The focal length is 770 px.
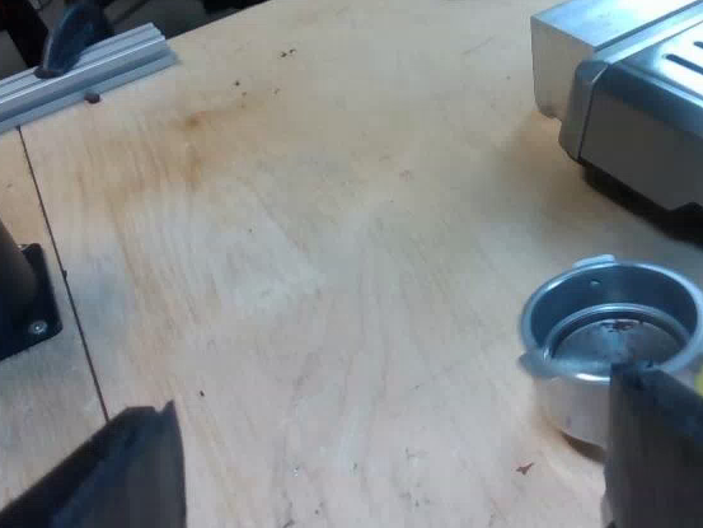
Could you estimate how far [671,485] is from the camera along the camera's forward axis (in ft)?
0.302

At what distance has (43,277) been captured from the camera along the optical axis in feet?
1.308

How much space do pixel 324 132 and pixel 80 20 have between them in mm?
235

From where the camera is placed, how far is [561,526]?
0.797 feet

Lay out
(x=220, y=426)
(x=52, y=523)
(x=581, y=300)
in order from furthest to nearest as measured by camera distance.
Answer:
1. (x=220, y=426)
2. (x=581, y=300)
3. (x=52, y=523)

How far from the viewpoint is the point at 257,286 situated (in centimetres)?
36.3

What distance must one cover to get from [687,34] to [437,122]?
14.1 cm

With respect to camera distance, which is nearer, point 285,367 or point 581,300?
point 581,300

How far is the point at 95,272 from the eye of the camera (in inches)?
15.76

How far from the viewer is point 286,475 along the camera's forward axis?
0.281m

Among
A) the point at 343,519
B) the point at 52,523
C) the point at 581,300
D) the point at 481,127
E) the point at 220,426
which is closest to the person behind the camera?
the point at 52,523

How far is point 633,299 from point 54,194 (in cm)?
34.2

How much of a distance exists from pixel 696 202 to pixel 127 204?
297mm

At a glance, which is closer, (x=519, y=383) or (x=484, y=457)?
(x=484, y=457)

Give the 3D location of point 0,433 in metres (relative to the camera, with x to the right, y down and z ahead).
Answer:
(-0.145, 0.070, 0.329)

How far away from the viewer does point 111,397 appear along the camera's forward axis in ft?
1.085

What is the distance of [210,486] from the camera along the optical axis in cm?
28.5

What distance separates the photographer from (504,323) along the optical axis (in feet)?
1.022

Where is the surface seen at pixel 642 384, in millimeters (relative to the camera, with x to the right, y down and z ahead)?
(38, 16, 100)

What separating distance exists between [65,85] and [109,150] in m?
0.089

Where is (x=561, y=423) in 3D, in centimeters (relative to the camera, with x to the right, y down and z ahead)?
(7.0, 5.3, 25.9)

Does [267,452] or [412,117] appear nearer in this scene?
[267,452]

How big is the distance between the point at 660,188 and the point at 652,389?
238 millimetres
